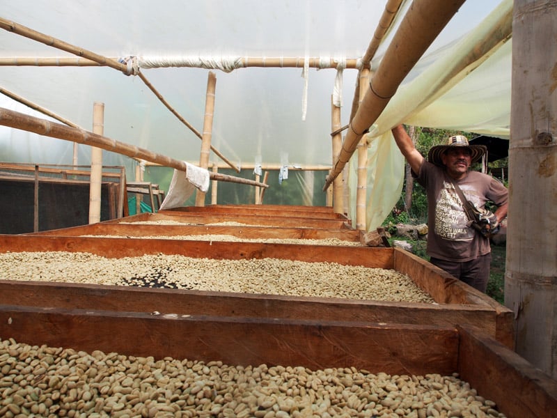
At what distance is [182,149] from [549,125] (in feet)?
34.6

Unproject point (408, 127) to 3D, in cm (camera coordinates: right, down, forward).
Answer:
(432, -272, 1102)

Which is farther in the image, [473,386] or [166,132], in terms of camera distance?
[166,132]

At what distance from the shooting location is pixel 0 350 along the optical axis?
38.1 inches

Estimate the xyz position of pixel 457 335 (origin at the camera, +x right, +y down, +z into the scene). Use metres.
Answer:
(0.52, 0.37, 0.97)

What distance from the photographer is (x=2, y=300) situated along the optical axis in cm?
130

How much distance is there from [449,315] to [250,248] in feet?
4.61

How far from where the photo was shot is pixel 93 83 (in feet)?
21.4

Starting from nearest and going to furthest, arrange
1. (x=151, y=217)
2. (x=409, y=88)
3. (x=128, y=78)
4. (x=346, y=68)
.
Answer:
1. (x=409, y=88)
2. (x=151, y=217)
3. (x=346, y=68)
4. (x=128, y=78)

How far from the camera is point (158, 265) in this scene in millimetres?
2102

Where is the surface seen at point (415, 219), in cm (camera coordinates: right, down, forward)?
(399, 31, 966)

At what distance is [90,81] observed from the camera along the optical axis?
253 inches

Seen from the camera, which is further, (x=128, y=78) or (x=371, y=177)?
(x=128, y=78)

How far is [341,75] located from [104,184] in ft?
13.5

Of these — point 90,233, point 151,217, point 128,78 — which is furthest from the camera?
point 128,78

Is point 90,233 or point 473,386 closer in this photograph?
point 473,386

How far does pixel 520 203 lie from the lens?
0.98 metres

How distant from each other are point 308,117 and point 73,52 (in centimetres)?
589

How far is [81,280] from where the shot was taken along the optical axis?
1775 mm

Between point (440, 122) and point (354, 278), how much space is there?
185 cm

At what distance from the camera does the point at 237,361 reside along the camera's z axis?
0.98 m

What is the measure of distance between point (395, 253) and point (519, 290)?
3.77ft

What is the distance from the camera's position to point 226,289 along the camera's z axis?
1.72 metres
